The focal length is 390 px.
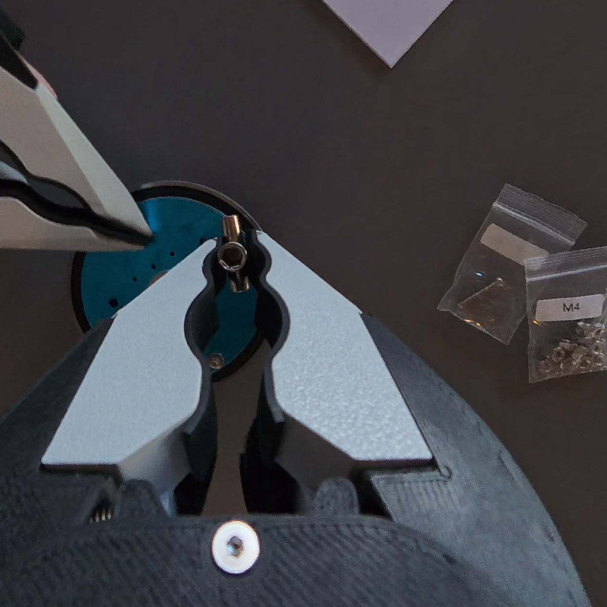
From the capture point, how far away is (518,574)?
0.059 meters

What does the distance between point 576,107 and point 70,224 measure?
21.7 centimetres

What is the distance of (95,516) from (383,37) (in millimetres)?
200

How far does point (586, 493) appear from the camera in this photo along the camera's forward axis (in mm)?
233

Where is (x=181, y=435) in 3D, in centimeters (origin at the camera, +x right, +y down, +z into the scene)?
(-2.2, 2.3, 6.8)

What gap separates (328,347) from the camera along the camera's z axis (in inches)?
3.52

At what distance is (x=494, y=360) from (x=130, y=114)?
213mm

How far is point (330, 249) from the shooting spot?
7.52 inches

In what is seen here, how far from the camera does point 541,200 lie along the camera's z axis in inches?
7.67

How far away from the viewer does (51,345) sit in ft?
0.615

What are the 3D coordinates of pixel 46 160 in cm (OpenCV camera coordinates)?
(-8.3, -4.6, 11.0)

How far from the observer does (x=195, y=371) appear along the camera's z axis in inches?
3.12

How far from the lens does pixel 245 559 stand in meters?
0.053

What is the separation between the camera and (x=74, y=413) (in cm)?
6.8

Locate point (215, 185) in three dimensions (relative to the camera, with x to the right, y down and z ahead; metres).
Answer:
(-0.044, -0.057, 0.178)
